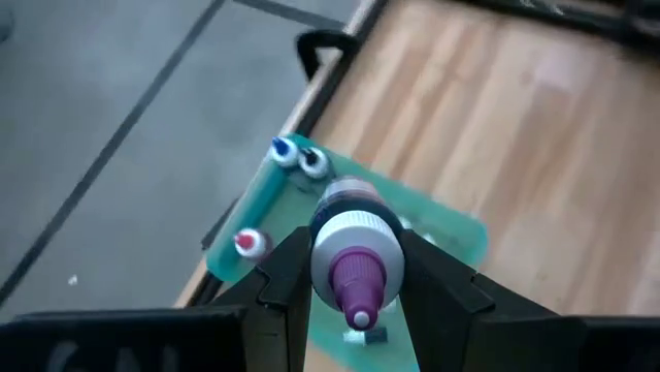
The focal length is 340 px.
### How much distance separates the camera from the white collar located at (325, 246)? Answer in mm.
91

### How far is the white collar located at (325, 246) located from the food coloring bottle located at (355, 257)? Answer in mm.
9

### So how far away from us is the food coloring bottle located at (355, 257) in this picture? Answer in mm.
87

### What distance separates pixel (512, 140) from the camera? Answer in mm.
429

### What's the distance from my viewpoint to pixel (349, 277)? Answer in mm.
82

